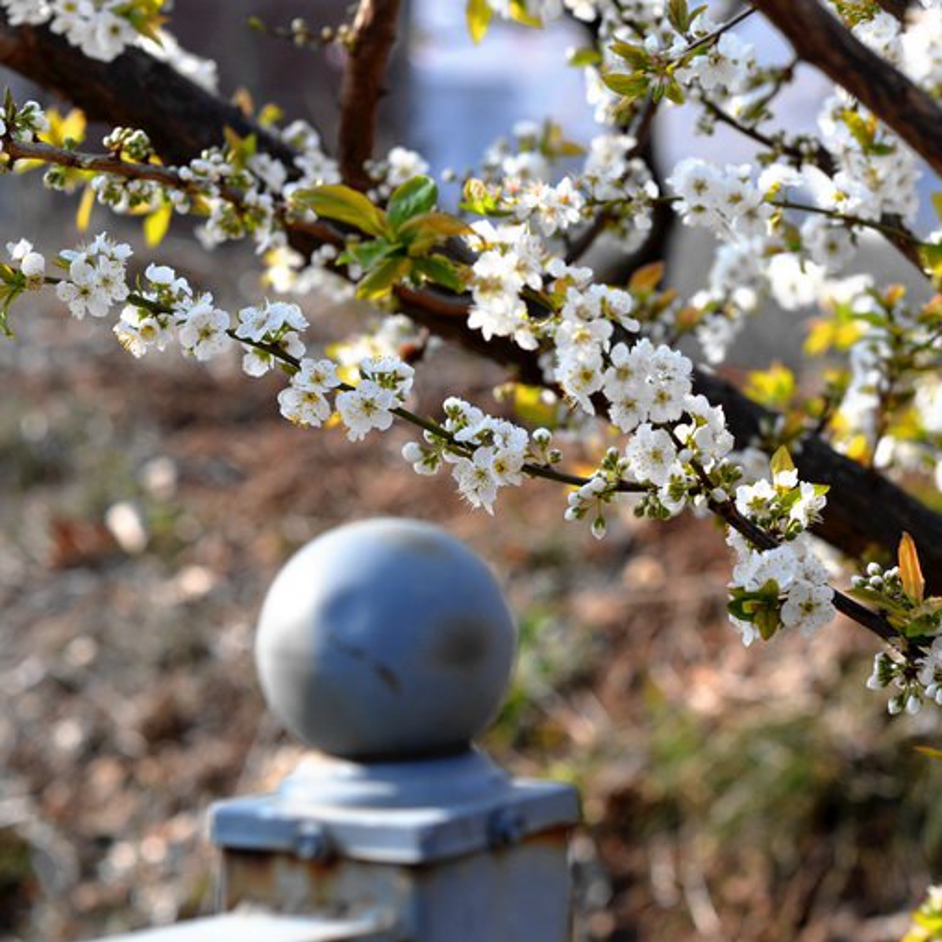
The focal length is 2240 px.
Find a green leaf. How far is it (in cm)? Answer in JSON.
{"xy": [343, 208], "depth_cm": 83.5}
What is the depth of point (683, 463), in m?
0.870
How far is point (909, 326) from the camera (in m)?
1.243
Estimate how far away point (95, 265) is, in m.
0.893
